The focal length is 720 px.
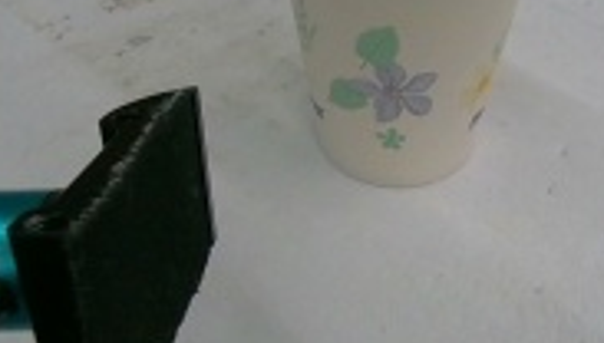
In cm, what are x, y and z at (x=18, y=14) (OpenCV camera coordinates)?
(-11.1, -6.3, 30.3)

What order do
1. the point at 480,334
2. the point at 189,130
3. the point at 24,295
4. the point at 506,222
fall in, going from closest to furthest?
the point at 24,295 < the point at 189,130 < the point at 480,334 < the point at 506,222

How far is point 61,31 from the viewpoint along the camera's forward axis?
11.53 inches

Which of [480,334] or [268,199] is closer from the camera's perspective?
[480,334]

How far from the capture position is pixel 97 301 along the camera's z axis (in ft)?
0.267

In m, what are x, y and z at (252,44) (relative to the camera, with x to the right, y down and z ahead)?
(-0.018, -0.049, 0.282)

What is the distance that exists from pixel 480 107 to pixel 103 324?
156mm

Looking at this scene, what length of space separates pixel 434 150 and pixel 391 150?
0.013 meters

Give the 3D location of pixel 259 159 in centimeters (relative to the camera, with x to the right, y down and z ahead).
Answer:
(-1.3, -0.4, 23.5)

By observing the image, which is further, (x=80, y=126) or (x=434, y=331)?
(x=80, y=126)

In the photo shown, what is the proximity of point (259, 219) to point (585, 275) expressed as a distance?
9.6 centimetres

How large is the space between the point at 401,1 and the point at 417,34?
0.42 inches

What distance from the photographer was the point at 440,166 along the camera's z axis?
21.9cm

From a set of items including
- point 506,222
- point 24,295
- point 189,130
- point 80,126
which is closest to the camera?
point 24,295

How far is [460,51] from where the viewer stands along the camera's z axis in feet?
0.616

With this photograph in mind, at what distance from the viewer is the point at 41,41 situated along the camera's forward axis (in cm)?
28.8

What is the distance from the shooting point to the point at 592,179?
8.69 inches

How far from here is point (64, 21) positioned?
0.298 metres

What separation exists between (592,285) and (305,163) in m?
0.096

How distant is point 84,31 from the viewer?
0.959 ft

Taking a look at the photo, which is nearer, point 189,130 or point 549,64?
point 189,130

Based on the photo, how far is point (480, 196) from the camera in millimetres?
218

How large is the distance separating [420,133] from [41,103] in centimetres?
13.5
